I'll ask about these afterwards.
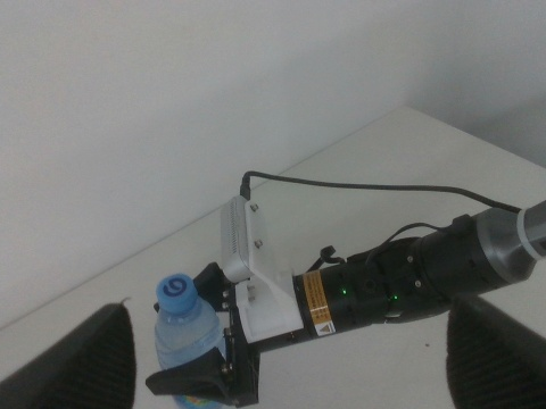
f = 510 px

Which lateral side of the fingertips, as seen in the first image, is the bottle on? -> Left
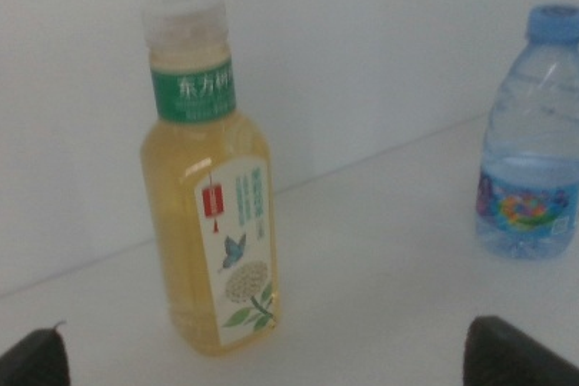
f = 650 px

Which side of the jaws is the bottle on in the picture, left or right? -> Right
